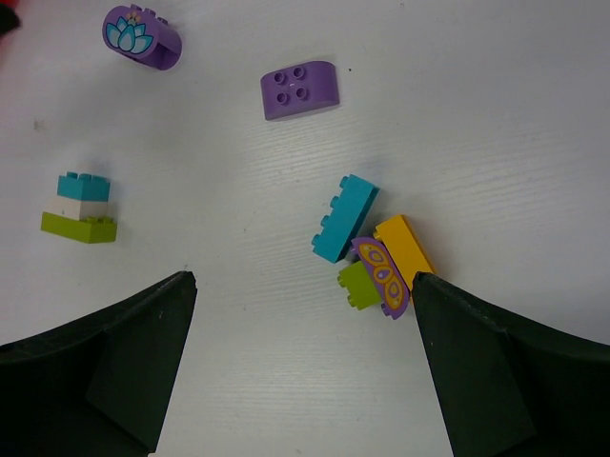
[request] How should the purple brick located at (303, 88) be displaced, using the camera's left/right, up/down and forward/back directions, so that it sits where the teal lego located at (350, 207) is?
[reply] right: 3.3cm, down: 9.0cm and back: 1.7cm
[request] which direction does the green brick located at (91, 230) have to move sideways to be centered in the pic?
[reply] right
[request] With respect to the picture, does the purple brick located at (303, 88) head down or up to reach the green brick located at (91, 230)?
[reply] down
